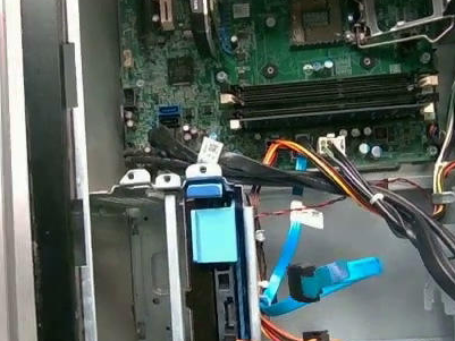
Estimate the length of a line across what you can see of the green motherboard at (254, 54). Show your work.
Actual size ~ 24.5 cm
Edges: (121, 54), (432, 54)
Size in the image = 432 - 121 = 311 px
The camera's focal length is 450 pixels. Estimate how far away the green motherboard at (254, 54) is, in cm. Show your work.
Distance = focal length * actual size / size in the image = 450 * 24.5 / 311 = 35.5 cm
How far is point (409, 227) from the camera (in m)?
0.285
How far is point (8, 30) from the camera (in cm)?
40.5
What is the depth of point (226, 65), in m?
0.364
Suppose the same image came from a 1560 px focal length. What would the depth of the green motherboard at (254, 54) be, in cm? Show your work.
Distance = focal length * actual size / size in the image = 1560 * 24.5 / 311 = 122.9 cm
